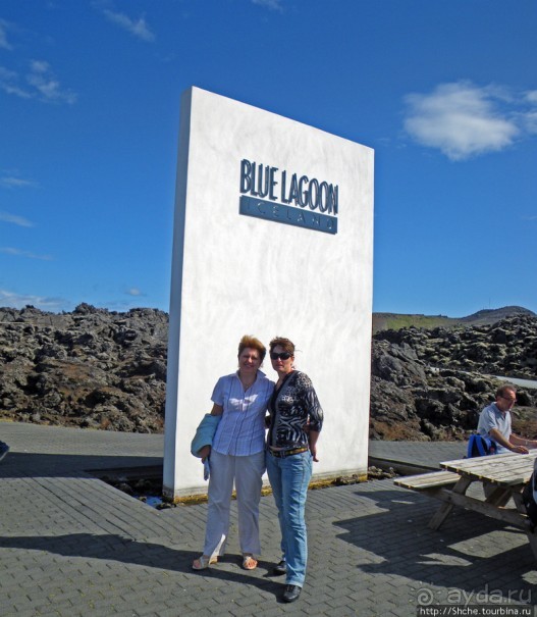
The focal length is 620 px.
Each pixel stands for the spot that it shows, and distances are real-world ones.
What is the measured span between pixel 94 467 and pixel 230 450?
4.35 m

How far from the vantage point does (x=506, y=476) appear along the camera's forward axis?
5426mm

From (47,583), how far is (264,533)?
6.86ft

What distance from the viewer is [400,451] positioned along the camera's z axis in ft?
36.7

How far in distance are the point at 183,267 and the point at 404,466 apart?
493 cm

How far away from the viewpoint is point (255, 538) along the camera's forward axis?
5.04 m

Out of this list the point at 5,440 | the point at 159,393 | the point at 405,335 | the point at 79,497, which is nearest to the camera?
the point at 79,497

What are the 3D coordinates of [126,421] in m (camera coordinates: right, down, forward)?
(-3.21, 2.57, 14.02)

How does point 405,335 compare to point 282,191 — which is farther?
point 405,335

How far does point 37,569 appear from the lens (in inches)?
187

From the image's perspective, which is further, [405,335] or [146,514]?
[405,335]

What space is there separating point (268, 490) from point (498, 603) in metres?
3.61

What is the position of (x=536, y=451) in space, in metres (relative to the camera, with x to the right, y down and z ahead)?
(3.07, 1.64, 7.09)

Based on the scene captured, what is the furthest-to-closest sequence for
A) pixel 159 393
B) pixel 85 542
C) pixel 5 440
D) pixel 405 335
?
pixel 405 335, pixel 159 393, pixel 5 440, pixel 85 542

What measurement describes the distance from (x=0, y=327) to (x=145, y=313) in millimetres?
9343

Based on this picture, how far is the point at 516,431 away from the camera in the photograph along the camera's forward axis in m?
15.2

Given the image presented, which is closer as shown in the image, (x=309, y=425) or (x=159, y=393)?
(x=309, y=425)

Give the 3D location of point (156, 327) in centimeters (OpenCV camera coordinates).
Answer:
(-520, 90, 2867)

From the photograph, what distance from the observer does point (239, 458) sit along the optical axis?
4.93m

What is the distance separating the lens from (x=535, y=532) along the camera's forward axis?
16.9ft

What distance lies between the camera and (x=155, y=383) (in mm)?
16438

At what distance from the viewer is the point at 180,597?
4.37 metres

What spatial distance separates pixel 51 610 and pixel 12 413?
11571 mm
